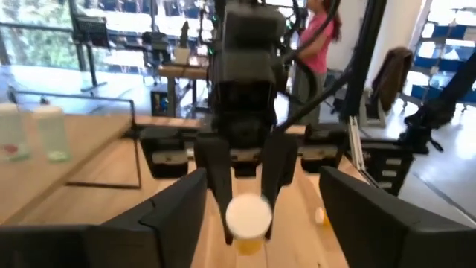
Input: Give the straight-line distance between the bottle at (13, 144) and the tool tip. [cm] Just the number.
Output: 30.6
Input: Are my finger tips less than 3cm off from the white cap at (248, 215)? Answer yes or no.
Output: No
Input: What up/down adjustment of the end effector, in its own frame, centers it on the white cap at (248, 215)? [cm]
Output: down 3.6
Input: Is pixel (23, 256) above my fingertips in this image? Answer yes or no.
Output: No
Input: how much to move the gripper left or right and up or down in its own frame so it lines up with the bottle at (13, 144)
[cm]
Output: left 26.4 and down 4.4
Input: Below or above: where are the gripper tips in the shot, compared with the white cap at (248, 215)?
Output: Above
